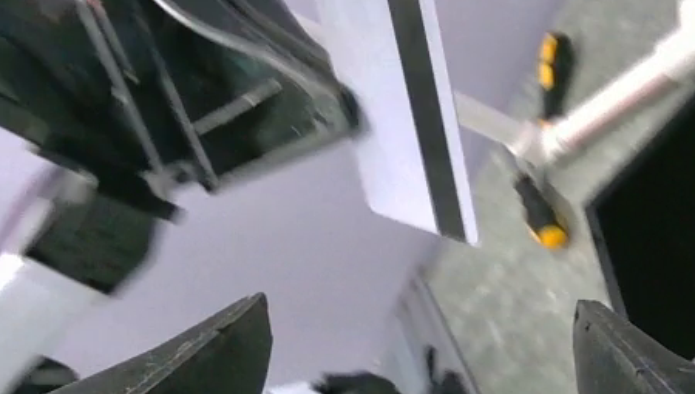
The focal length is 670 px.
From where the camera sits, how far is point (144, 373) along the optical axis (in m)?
0.103

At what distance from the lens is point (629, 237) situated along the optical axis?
1.330 feet

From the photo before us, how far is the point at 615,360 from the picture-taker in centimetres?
10.2

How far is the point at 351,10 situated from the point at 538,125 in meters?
0.443

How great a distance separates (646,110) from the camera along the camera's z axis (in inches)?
20.48

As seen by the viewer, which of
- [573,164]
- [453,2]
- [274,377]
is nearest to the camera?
[573,164]

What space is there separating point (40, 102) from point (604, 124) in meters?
0.419

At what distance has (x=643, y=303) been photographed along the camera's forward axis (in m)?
0.367

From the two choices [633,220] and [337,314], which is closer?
[633,220]

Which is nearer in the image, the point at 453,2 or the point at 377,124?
the point at 377,124

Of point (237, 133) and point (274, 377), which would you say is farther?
point (274, 377)

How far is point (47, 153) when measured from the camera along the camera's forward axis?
0.350 m

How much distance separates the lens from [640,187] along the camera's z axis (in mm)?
402

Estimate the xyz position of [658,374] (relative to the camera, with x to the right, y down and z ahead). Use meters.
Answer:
(0.045, 0.026, 0.090)

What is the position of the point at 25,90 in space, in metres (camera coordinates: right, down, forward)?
(-0.144, -0.048, 0.329)

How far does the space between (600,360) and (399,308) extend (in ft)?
2.489

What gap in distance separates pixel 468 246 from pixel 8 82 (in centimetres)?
52.2

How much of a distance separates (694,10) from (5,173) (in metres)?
0.681

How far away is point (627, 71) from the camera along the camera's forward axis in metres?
0.561

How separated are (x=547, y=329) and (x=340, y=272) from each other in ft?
1.095

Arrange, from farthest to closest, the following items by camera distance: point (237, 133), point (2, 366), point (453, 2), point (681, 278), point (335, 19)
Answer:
point (453, 2), point (2, 366), point (681, 278), point (237, 133), point (335, 19)

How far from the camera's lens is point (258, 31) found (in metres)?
0.239

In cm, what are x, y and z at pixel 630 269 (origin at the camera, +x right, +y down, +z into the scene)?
(17.1, 4.4, 38.4)
